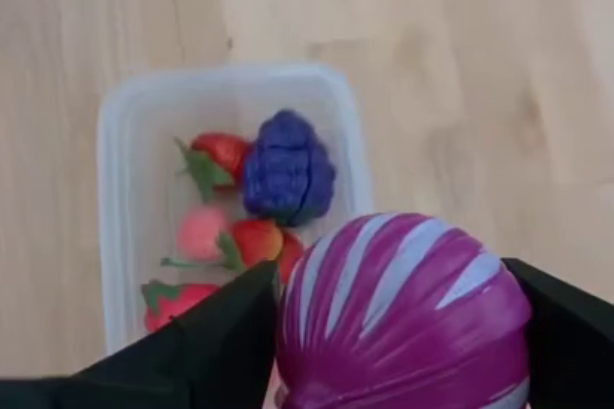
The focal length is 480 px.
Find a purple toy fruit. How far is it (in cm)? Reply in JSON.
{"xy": [287, 167], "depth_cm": 23.6}
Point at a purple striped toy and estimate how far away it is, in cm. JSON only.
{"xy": [403, 348], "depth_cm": 7.8}
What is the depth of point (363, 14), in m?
0.306
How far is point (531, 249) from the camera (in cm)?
29.2
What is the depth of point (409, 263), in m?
0.084
